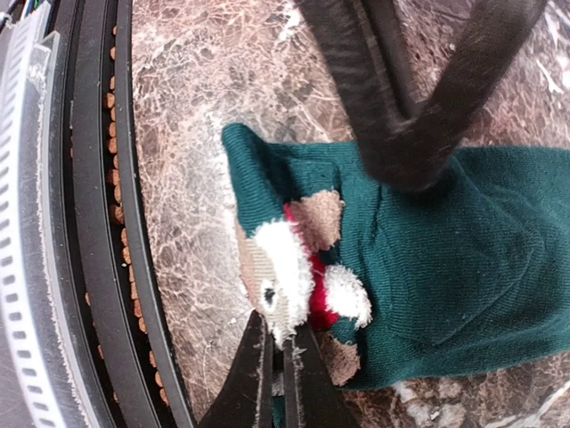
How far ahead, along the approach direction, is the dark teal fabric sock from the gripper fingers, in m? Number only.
0.007

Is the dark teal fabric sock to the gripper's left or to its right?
right

